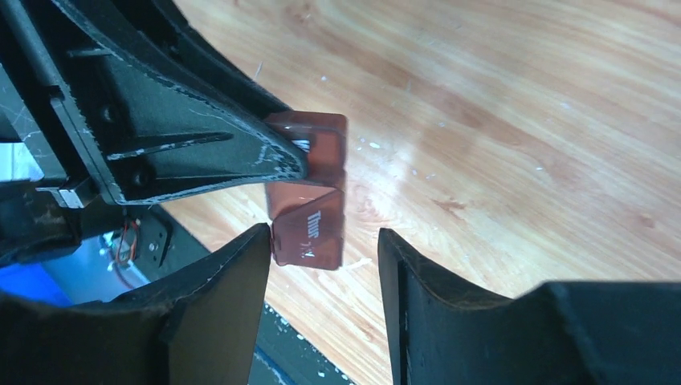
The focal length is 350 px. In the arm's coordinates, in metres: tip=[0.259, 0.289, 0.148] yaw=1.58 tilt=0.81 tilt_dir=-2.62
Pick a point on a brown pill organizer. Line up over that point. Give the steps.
Brown pill organizer: at (306, 202)
Going straight down, the gripper lands at: (348, 218)
Gap right in the image ~ -0.016 m
Gap up in the image ~ 0.009 m
Image right, in the arm's axes = (cos(yaw), sin(yaw)) = (cos(1.58), sin(1.58)) = (-0.009, 1.000)
Image up, in the arm's axes = (-sin(yaw), cos(yaw)) = (-1.000, -0.009)
Move = gap right * image right + gap up * image up = -0.016 * (-0.009, 1.000) + 0.009 * (-1.000, -0.009) = (-0.009, -0.016) m
Goal = tip + move = (0.259, 0.289) + (-0.009, -0.016) = (0.250, 0.273) m
Distance to move = sqrt((-0.009)**2 + (-0.016)**2) = 0.018 m
Already lined up (within 0.02 m)? 0.018 < 0.02, so yes
